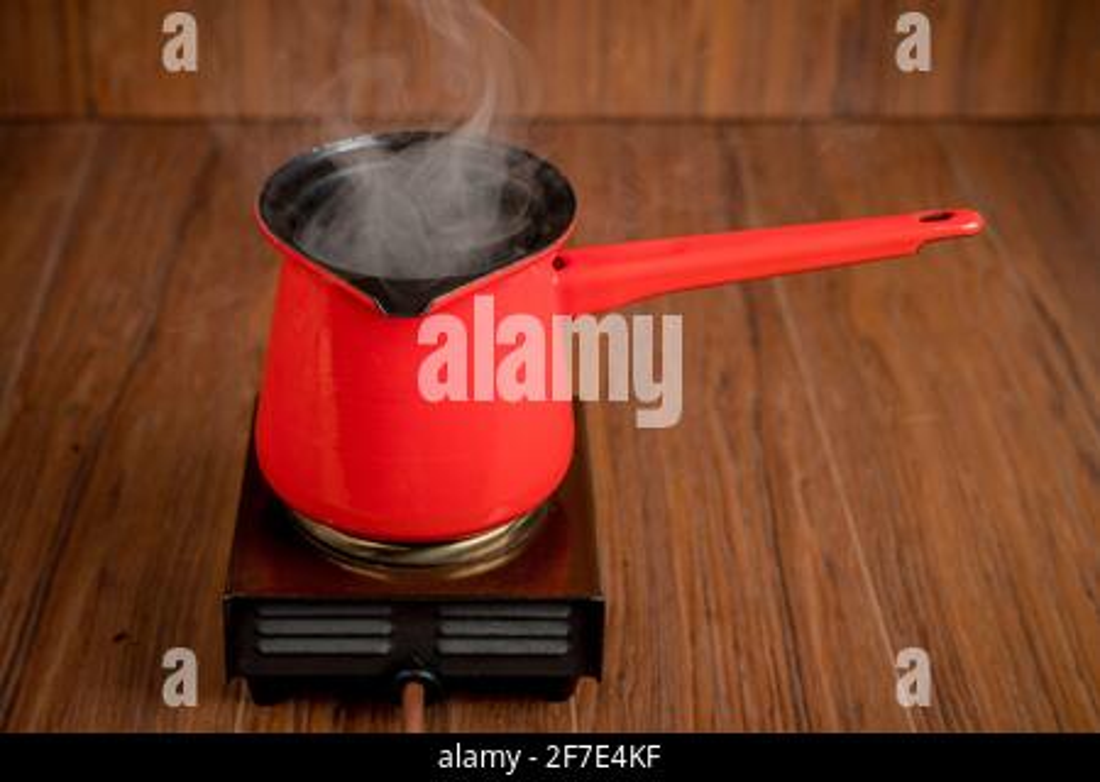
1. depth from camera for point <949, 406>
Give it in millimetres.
984 millimetres
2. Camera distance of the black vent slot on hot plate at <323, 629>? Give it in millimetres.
802 millimetres
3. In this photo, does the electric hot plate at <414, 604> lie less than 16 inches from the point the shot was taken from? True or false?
false
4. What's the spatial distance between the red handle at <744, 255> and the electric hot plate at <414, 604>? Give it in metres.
0.141 metres
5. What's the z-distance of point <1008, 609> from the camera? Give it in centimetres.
87.7 centimetres
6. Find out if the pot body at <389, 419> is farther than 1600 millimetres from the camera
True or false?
false
